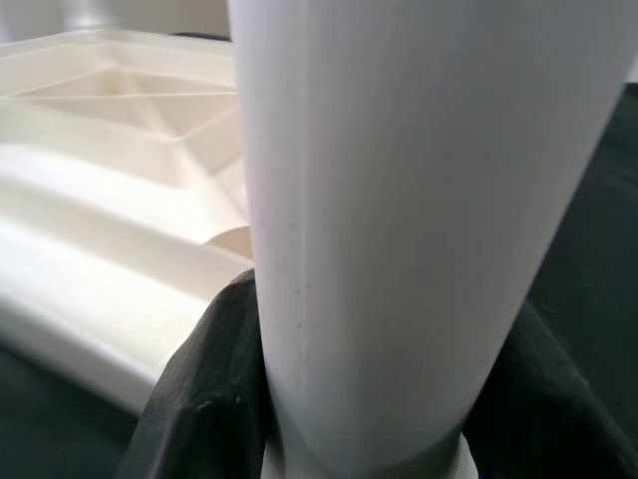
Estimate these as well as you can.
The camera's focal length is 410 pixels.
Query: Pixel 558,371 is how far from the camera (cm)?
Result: 5.7 cm.
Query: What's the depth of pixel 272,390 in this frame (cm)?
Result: 6.3 cm.
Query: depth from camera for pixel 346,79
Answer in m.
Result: 0.045 m.
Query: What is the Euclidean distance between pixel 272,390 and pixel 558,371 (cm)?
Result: 4.2 cm.
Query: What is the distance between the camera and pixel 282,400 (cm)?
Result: 6.2 cm.
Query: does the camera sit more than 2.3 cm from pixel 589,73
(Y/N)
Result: Y.
